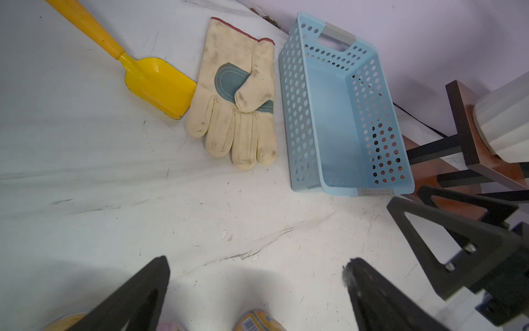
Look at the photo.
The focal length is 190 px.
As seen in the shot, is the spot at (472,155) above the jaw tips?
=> yes
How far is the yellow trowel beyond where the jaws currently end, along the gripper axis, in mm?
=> 219 mm
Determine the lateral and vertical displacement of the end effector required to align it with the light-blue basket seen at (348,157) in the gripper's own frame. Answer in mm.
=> 189 mm right / 83 mm down
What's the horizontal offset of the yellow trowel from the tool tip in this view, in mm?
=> 149 mm left
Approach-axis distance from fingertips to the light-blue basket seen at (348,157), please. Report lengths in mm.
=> 298 mm
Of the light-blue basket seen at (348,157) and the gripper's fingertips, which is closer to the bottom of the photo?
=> the gripper's fingertips
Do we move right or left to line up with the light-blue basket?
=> right
